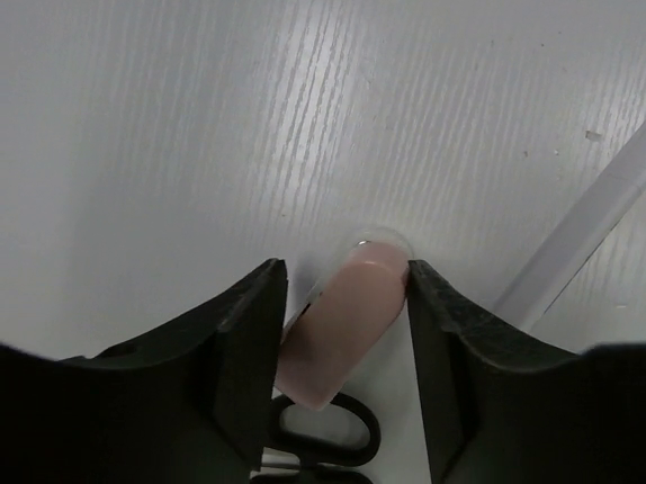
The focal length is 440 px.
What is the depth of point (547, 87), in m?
0.15
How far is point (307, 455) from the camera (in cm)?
16.5
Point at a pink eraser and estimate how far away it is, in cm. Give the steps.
Position in the image: (361, 301)
Endpoints: (316, 299), (373, 345)
Apparent size = sqrt((373 - 316)^2 + (345 - 299)^2) = 73 px
Real size: about 2.3 cm
Distance from the camera = focal length * real size / apparent size = 440 * 2.3 / 73 = 13.9 cm
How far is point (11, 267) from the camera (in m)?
0.17
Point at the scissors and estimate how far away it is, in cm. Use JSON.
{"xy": [316, 455], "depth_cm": 16.5}
